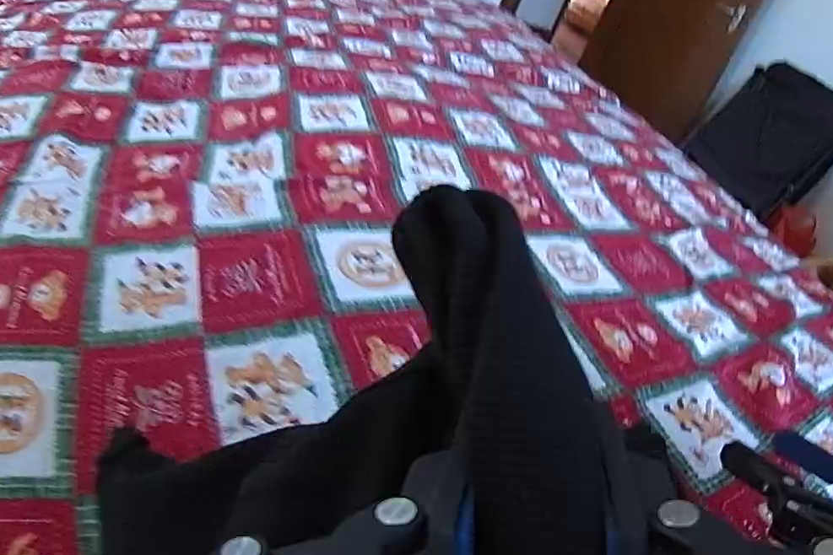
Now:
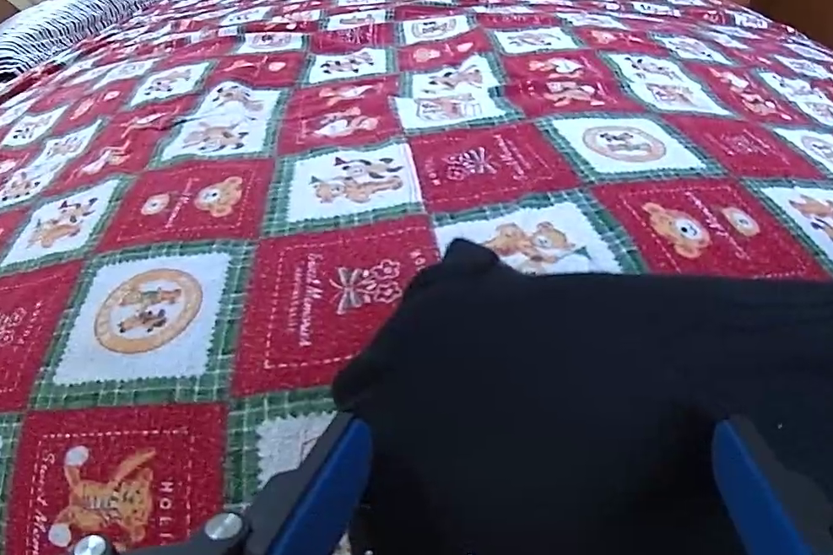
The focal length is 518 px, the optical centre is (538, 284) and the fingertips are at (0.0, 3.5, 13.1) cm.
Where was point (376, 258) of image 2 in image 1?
[165, 379]
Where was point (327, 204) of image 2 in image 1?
[129, 315]
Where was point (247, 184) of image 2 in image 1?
[69, 281]
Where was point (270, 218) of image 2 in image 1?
[86, 325]
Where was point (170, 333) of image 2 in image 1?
[26, 438]
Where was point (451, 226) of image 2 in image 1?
[219, 349]
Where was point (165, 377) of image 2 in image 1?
[29, 477]
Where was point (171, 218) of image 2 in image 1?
[12, 317]
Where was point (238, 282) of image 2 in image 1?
[68, 392]
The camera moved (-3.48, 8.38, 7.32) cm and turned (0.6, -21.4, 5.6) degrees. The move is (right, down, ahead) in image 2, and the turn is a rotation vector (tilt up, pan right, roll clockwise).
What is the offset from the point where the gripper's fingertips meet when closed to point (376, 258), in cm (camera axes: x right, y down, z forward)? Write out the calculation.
Match in image 1: (165, 379)
Lens distortion: too large to triangulate
Depth ≈ 22.0 cm
Right of the camera ≈ -7.1 cm
Down from the camera ≈ -1.1 cm
From the fingertips = (right, down, depth) - fingertips = (-7.1, -1.1, 22.0) - (0.0, 3.5, 13.1) = (-7.1, -4.6, 8.9) cm
Between the fingers? no
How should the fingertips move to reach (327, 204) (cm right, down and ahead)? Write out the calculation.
Match in image 1: (129, 315)
Lens distortion: too large to triangulate
Depth ≈ 25.0 cm
Right of the camera ≈ -10.9 cm
Down from the camera ≈ -4.1 cm
From the fingertips = (right, down, depth) - fingertips = (-10.9, -4.1, 25.0) - (0.0, 3.5, 13.1) = (-10.9, -7.6, 11.9) cm
Between the fingers? no
